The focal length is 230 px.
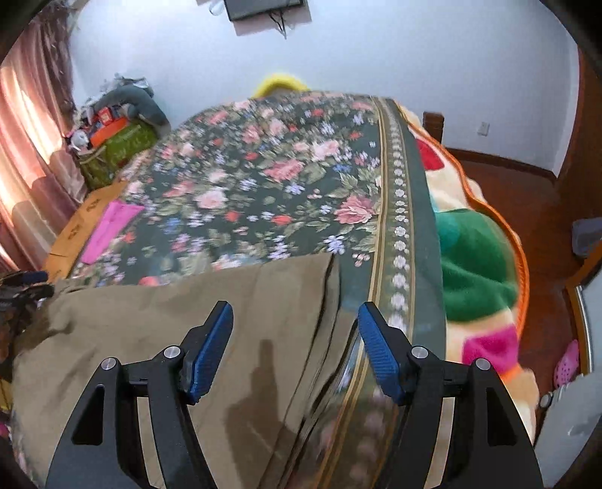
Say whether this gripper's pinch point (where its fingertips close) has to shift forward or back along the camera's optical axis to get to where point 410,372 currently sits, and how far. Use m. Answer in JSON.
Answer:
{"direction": "back", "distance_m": 0.063}

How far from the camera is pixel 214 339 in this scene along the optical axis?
3.34 inches

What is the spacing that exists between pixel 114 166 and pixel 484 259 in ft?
5.800

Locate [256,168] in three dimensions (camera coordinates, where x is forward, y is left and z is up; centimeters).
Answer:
(37.0, 6.4, 13.5)

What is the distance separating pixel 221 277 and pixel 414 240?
0.585 feet

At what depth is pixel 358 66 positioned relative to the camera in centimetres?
91.8

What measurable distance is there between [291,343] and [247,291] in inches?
2.29

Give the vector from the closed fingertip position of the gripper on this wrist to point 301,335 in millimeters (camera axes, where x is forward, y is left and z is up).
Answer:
(18, -4, -21)

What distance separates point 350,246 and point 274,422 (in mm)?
165

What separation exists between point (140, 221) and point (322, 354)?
29.0cm

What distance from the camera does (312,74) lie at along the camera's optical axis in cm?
100.5

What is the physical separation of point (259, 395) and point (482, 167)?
5.672ft

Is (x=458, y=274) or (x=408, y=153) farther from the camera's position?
(x=408, y=153)

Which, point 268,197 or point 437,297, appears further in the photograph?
point 268,197

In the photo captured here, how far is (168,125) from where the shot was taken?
4.443 ft

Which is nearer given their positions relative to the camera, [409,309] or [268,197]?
[409,309]

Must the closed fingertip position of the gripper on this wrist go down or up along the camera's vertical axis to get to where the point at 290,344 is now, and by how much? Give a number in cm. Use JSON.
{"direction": "down", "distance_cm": 2.6}

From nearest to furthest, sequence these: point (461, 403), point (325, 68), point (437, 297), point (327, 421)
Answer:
point (461, 403), point (327, 421), point (437, 297), point (325, 68)

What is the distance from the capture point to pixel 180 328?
0.575ft

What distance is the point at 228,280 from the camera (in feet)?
0.629

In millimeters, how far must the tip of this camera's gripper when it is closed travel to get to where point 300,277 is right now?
54

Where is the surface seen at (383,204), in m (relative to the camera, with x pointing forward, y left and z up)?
(0.246, -0.100, 0.051)

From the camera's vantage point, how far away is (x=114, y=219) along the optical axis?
1.396 ft

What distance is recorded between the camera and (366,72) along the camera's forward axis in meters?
0.932

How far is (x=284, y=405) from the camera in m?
0.124

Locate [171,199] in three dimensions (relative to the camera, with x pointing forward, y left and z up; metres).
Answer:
(0.293, 0.175, 0.072)

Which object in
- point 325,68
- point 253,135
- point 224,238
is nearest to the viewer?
point 224,238
